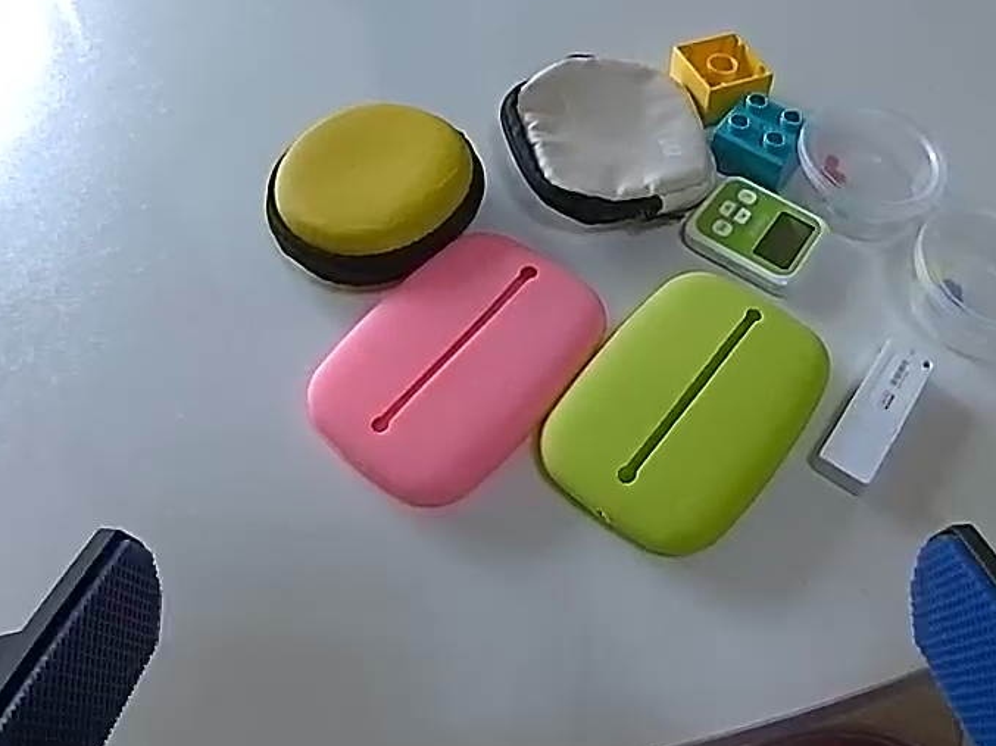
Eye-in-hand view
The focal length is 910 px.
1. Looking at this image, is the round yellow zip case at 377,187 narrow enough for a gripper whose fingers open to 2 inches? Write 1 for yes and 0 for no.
0
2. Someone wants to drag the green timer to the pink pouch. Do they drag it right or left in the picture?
left
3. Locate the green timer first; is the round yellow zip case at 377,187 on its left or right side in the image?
left
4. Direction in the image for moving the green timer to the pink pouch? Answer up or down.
down
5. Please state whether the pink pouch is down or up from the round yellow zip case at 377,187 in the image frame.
down
